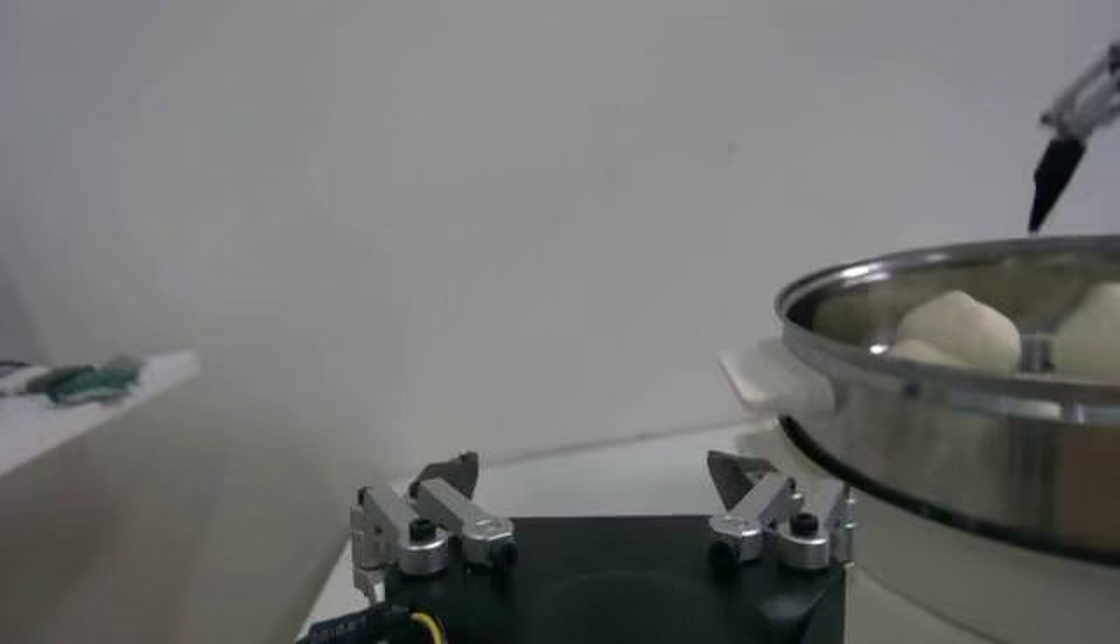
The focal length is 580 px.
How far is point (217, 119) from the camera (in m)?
0.591
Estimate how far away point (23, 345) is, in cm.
64.0
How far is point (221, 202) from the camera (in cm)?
61.1
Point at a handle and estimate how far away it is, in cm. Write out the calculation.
Location: (779, 387)
Edge pixels: (737, 396), (813, 370)
Size in the image = sqrt((813 - 737)^2 + (396 - 370)^2) = 80 px
Real size: about 4.2 cm
Depth = focal length * real size / size in the image = 580 * 4.2 / 80 = 30.4 cm
